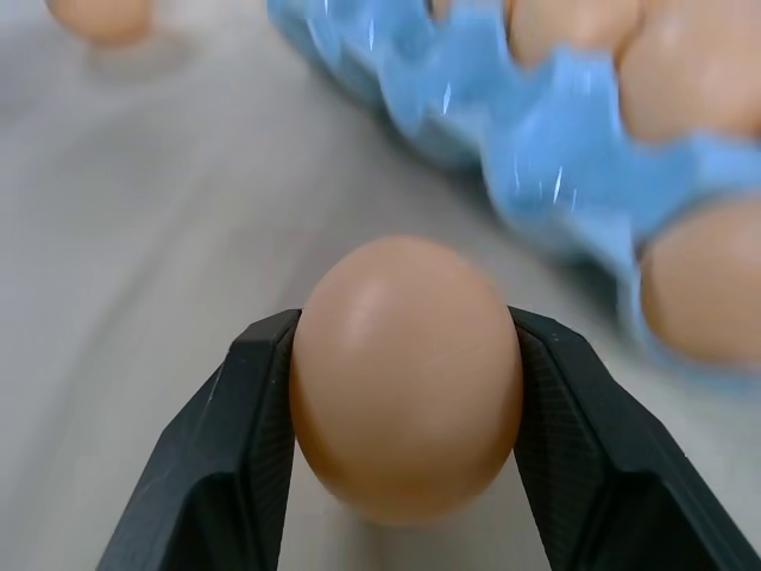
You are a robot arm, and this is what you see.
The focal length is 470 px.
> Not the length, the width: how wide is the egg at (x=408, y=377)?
around 1.5 inches
